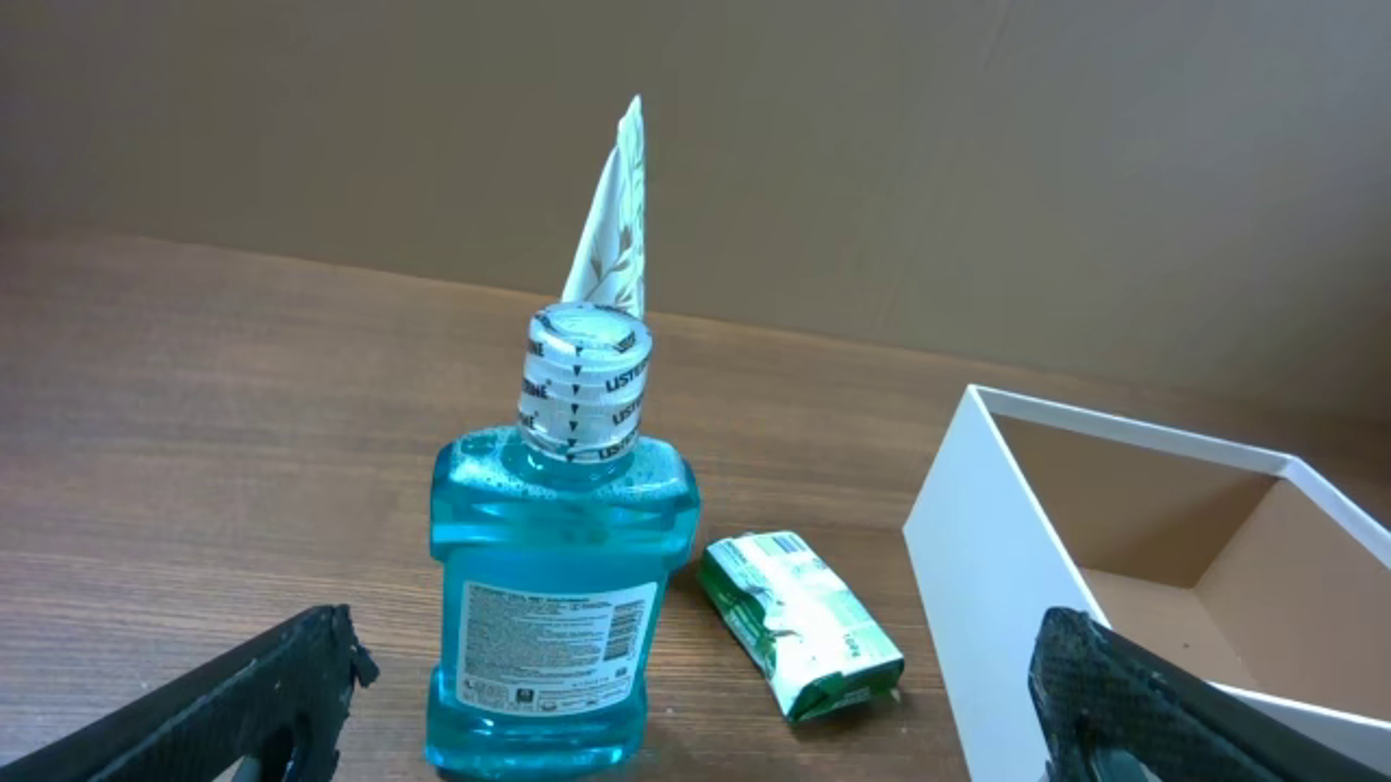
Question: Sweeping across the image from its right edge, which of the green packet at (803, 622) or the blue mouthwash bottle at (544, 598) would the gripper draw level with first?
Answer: the green packet

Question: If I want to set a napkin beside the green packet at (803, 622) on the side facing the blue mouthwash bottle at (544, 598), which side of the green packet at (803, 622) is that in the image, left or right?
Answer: left

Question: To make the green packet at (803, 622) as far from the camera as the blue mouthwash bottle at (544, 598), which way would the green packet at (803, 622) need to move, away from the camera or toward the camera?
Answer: toward the camera

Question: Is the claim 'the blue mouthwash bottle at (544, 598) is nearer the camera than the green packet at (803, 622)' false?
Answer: no

